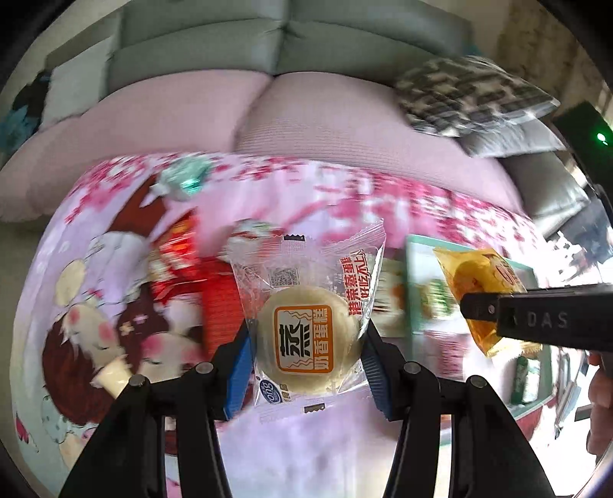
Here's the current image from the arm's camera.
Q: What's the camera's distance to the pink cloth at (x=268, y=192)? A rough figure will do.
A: 11 inches
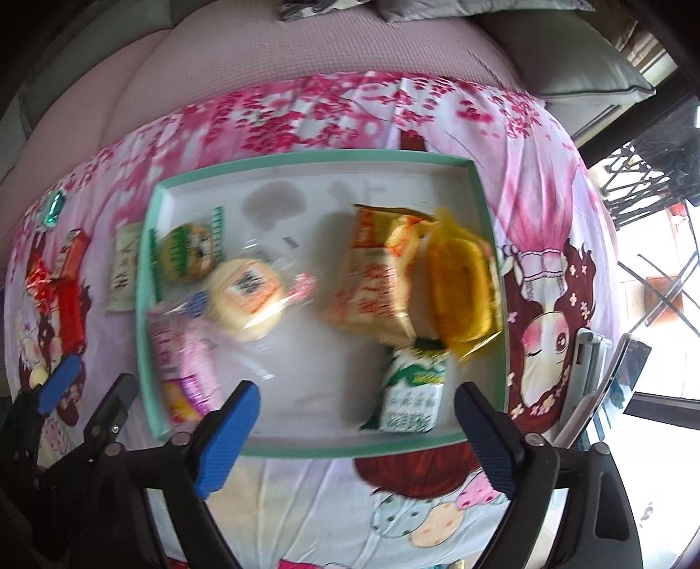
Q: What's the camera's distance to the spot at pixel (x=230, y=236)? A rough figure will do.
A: 8 inches
